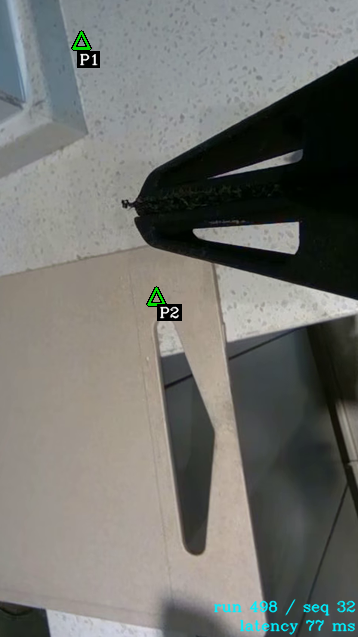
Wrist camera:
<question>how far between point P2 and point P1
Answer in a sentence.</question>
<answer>Taking depth into account, point P2 and point P1 are 203 mm apart.</answer>
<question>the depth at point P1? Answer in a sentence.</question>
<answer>Measured from the camera, point P1 is 341 mm away.</answer>
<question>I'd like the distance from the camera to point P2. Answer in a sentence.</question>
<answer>The distance from the camera to point P2 is 324 mm.</answer>
